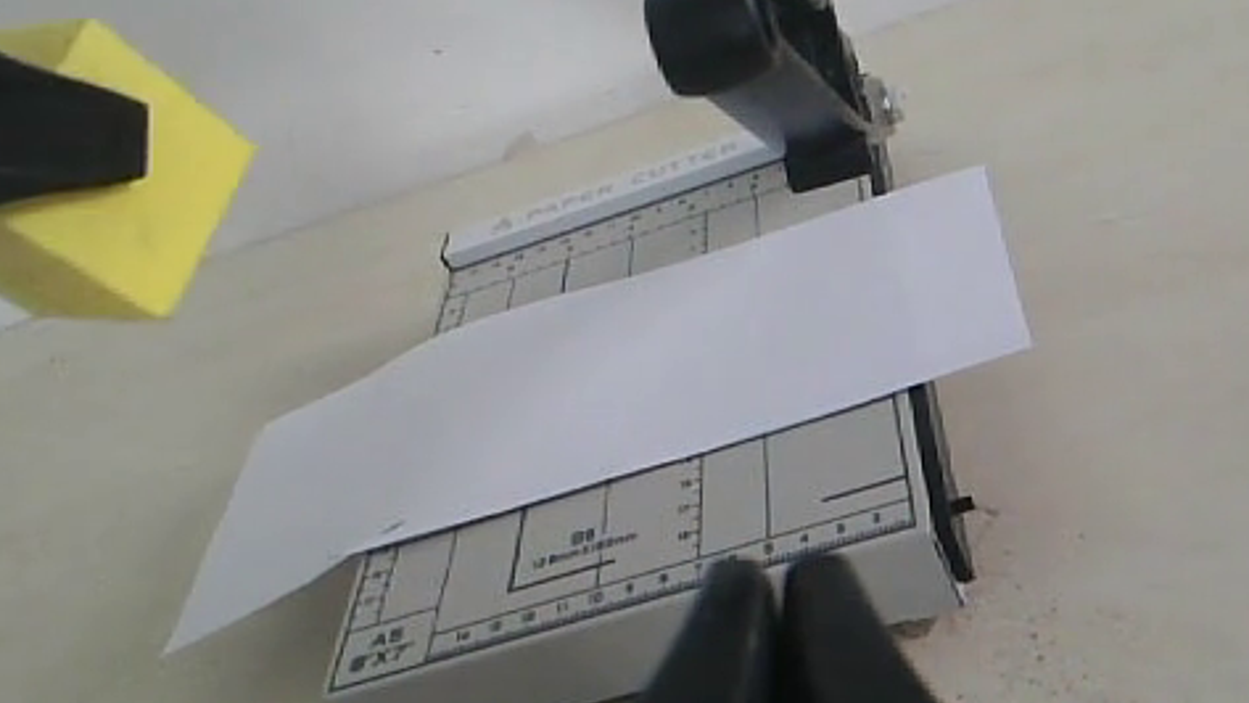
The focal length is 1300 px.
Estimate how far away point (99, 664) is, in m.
0.47
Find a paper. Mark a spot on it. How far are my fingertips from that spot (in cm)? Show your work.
Where the fingertips would meet: at (776, 644), depth ≈ 12.0 cm
Paper: at (550, 397), depth ≈ 43.0 cm
Forward = object depth - fingertip depth = 43.0 - 12.0 = 31.0 cm
Right of the fingertips ≈ -7.6 cm
Down from the fingertips ≈ 0.1 cm
Total distance = √(forward² + right² + down²) = √(31.0² + (-7.6)² + 0.1²) = 31.9 cm
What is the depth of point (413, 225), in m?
0.65
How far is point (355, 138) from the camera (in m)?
0.66
